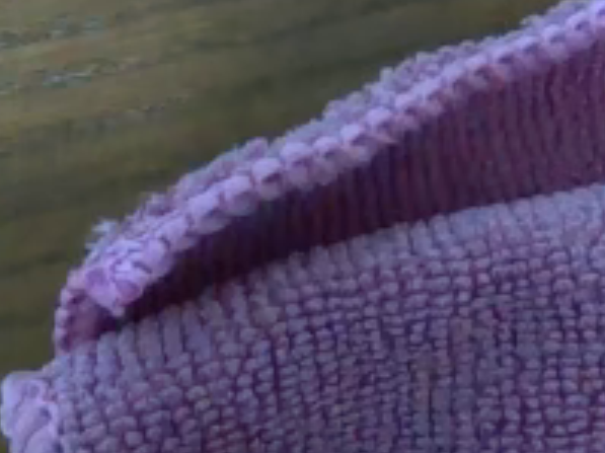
[request] What's the range from the camera to the point at <418, 287> in centimeters? Digits only.
[reply] 8.4
[request] What's the as-the-crow-flies distance from the point at <573, 384> to the point at <211, 56> in centimeters? Digits only.
[reply] 5.1
[request] Would the point at <308, 272> be more than 5.7 cm from the camera in this shot? Return a boolean.
[reply] True
[request] What's the z-distance of the point at <573, 384> from the camera in centimeters? Digits only.
[reply] 8.4
[request] From this vantage point, how far off is the point at <22, 144> in centimeters? Digits only.
[reply] 10.5
[request] Estimate how far from the lens the point at <211, 56> is. Give it in centimeters. Digits only.
[reply] 10.6
